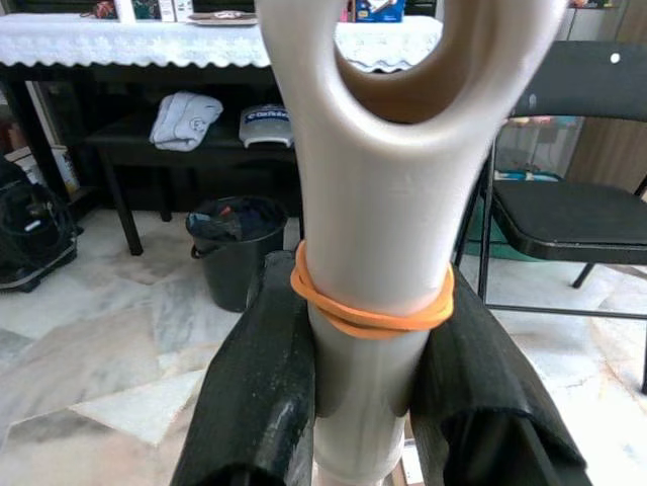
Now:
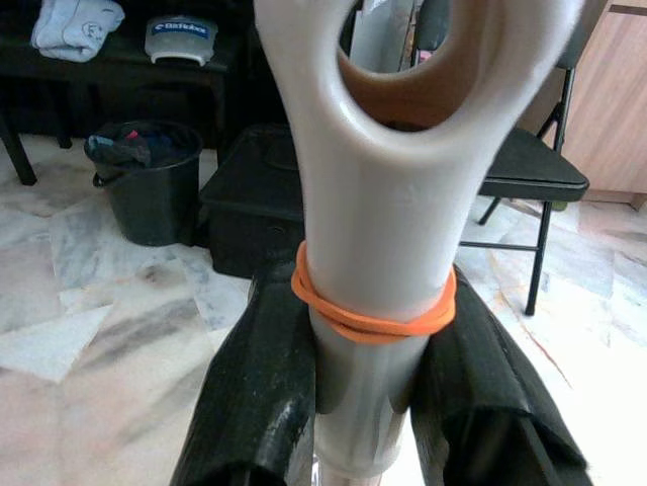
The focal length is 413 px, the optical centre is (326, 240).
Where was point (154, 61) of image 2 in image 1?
[247, 146]
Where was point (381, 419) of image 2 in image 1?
on the gripper
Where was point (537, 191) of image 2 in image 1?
[641, 256]
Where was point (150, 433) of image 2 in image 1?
out of view
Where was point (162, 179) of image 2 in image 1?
[251, 251]
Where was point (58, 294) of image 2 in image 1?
[157, 357]
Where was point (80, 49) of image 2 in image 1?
[187, 140]
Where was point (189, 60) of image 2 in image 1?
[277, 142]
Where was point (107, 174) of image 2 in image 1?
[204, 247]
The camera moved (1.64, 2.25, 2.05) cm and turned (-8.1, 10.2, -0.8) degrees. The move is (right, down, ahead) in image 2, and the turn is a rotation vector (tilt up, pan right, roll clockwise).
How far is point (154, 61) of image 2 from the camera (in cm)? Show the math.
Match in image 1: (247, 146)
Lens distortion: small
Corrected for the turn = (247, 146) rotated by (8.1, -10.2, 0.8) degrees = (163, 73)
Disparity in y = 73 − 61 = 12 px
Pixels from centre = 73 − 240 = -167 px
Depth = (focal length × move down − pixels from centre × move ahead) / disparity = (413 × 2.25 − (-167) × 2.05) / 12 = (929.25 − (-342.35)) / 12 = 1271.6 / 12 = 106.0 cm
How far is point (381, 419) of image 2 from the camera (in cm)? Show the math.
Match in image 1: it moves with the camera, so can't triangulate
Depth by eye ≈ 7.9 cm
